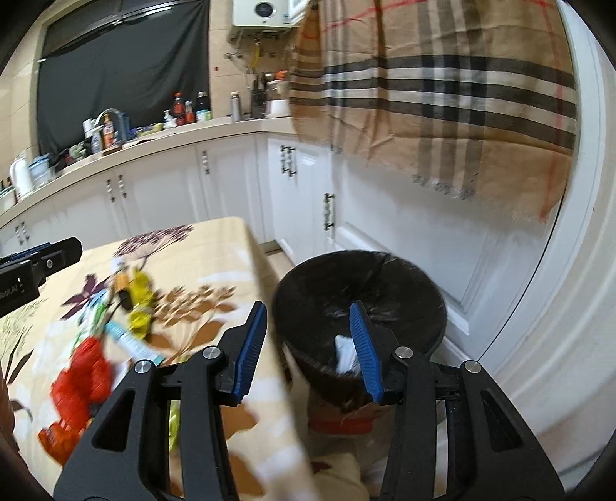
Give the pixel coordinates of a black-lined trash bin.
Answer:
(357,296)

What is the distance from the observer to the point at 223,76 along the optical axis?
3.971 ft

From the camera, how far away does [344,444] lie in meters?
0.514

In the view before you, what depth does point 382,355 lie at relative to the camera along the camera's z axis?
3.06 inches

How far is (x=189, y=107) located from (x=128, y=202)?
0.831 metres

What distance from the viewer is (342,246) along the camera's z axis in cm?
71.0

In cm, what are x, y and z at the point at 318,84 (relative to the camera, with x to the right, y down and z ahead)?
(2.2, -40.9, 49.2)

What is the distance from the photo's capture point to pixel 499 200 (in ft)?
0.757

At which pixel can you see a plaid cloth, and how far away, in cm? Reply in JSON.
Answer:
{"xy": [442, 96], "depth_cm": 23.5}

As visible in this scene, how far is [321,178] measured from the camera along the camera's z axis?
71.3 centimetres

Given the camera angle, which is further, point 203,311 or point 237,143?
point 237,143

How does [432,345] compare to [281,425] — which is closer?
[281,425]

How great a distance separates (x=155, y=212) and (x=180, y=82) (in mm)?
959

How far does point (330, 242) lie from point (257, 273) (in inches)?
19.55

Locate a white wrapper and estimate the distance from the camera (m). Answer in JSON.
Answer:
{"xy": [344, 356], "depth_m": 0.377}

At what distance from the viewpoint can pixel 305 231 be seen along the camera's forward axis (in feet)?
3.070

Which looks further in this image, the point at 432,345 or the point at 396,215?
the point at 396,215

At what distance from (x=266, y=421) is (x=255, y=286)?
0.156 metres

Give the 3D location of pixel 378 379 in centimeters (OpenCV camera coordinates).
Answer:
(2.3, 4.3, 6.8)

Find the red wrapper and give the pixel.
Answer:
(82, 374)

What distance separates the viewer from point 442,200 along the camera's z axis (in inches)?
13.99
